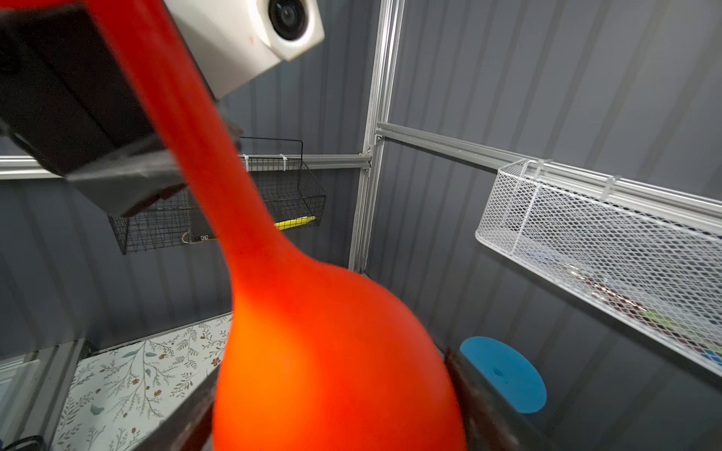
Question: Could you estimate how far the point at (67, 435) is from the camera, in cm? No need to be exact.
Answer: 41

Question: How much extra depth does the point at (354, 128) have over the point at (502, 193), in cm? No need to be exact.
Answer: 36

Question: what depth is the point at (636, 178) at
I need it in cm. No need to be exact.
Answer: 34

